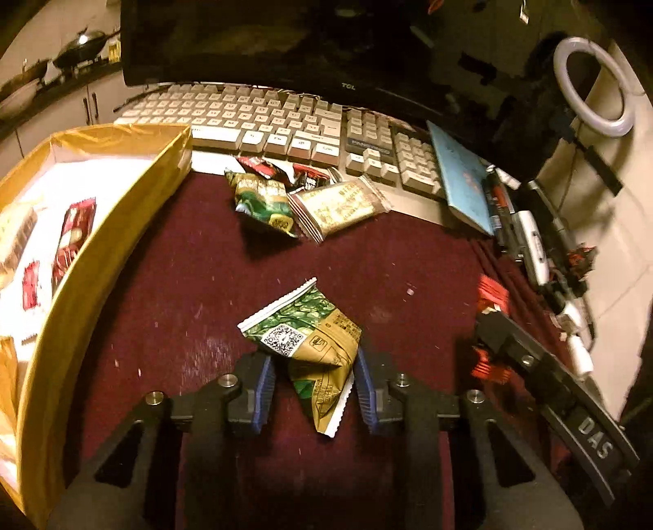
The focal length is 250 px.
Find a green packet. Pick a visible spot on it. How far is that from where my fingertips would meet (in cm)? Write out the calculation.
Where the fingertips would meet: pixel (315, 332), depth: about 13.1 cm
Green packet: pixel (300, 326), depth: about 9.7 cm
Ahead = object depth - fingertip depth = 9.7 - 13.1 = -3.4 cm
Right of the fingertips: about -0.6 cm
Down from the fingertips: about -1.1 cm
Distance = sqrt(ahead^2 + right^2 + down^2) = sqrt((-3.4)^2 + (-0.6)^2 + (-1.1)^2) = 3.6 cm
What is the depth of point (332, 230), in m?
0.183
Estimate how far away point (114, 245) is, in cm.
10.9
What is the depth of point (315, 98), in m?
0.277
